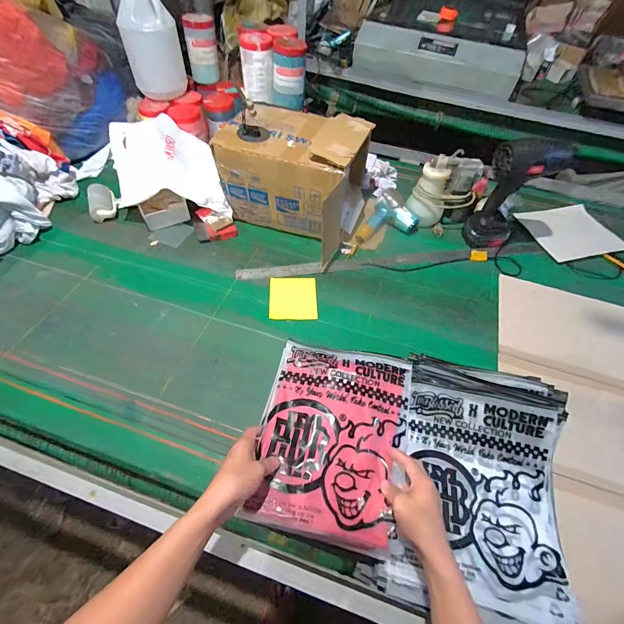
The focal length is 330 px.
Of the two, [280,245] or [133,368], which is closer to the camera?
[133,368]

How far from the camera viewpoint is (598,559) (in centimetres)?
57.4

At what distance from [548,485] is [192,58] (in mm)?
1496

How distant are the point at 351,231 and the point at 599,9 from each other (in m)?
1.938

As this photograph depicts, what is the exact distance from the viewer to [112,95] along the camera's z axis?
1.115 meters

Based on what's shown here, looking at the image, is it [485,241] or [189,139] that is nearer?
[485,241]

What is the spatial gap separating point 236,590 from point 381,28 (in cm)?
241.1

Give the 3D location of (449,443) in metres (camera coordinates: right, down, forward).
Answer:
(0.250, 0.239, 0.604)

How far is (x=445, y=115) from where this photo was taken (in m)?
1.698

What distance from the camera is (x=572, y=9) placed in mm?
1775

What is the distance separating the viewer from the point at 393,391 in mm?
596

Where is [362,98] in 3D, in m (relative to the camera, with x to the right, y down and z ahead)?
(0.264, -1.122, 1.746)

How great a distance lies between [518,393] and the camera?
581mm

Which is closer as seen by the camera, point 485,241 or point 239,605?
point 485,241

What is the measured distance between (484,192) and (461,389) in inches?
26.30

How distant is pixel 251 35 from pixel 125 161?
1.711ft

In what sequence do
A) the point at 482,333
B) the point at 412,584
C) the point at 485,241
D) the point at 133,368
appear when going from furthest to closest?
1. the point at 485,241
2. the point at 482,333
3. the point at 133,368
4. the point at 412,584

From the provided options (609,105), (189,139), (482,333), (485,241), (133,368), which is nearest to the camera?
(133,368)

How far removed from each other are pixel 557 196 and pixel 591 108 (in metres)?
0.584

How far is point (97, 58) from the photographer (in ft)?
3.492

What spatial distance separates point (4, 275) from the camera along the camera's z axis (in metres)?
0.802

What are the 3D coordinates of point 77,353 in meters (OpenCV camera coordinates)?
(-0.509, 0.090, 0.719)

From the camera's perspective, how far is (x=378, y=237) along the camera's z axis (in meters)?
0.953
